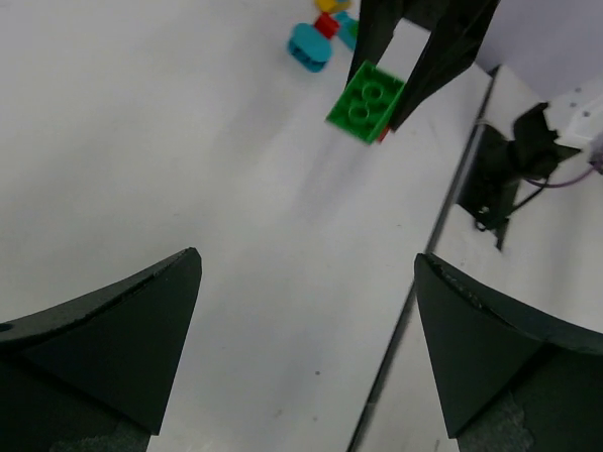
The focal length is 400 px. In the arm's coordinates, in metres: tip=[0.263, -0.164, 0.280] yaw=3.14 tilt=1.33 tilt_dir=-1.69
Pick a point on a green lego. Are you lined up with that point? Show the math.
Green lego: pixel (362, 111)
Going straight down, the gripper lands at: (197, 336)
Offset right in the image ≈ 0.054 m
Offset up in the image ≈ 0.120 m
Image right, in the arm's axes = (cos(yaw), sin(yaw)) = (cos(3.14), sin(3.14)) = (-1.000, 0.002)
Image up, in the arm's axes = (-sin(yaw), cos(yaw)) = (-0.002, -1.000)
Move = offset right * image right + offset up * image up = 0.054 * (-1.000, 0.002) + 0.120 * (-0.002, -1.000) = (-0.054, -0.120) m
New position = tip + move = (0.263, -0.164) + (-0.054, -0.120) = (0.209, -0.284) m
Distance to move = sqrt((-0.054)^2 + (-0.120)^2) = 0.132 m
Lined up (within 0.02 m)? 0.132 >= 0.02, so no
